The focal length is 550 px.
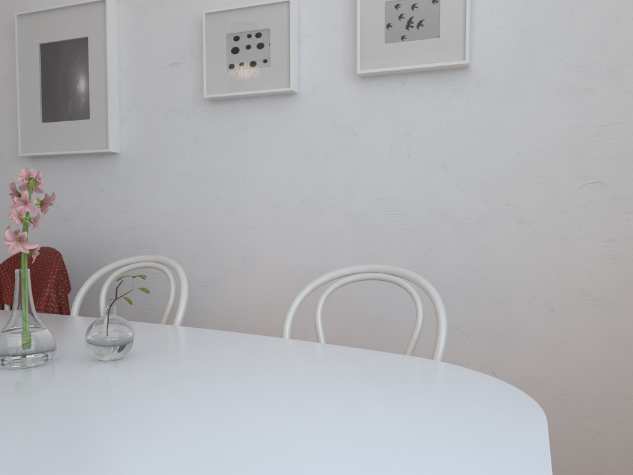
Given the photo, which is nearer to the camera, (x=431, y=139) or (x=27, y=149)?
(x=431, y=139)

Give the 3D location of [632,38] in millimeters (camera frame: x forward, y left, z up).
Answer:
(1362, -786, 518)

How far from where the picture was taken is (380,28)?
1.54 meters

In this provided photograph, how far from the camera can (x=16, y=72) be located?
2.03 m

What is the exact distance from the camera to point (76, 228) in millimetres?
2032

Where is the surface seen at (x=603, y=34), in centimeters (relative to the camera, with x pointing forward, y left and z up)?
(138, -72, 54)

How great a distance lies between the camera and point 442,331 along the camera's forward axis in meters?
1.11

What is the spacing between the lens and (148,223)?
1.92 metres

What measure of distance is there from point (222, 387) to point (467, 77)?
3.63ft

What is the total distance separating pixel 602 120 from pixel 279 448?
122 centimetres

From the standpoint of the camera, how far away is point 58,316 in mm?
1412

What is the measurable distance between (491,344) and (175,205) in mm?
1109

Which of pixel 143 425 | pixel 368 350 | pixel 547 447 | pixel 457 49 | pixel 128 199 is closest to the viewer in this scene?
pixel 547 447

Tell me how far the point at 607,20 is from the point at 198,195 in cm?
128

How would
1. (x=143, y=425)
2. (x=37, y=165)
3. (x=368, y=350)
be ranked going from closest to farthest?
(x=143, y=425) → (x=368, y=350) → (x=37, y=165)

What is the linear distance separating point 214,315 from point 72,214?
2.27 ft

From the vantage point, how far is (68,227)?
205cm

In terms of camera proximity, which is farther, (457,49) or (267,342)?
(457,49)

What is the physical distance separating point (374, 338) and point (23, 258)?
3.28ft

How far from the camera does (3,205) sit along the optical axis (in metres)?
2.16

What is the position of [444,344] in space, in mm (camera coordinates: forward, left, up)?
(1100, -258, -196)

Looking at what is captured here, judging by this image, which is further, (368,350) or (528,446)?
(368,350)

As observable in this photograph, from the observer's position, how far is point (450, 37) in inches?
58.1
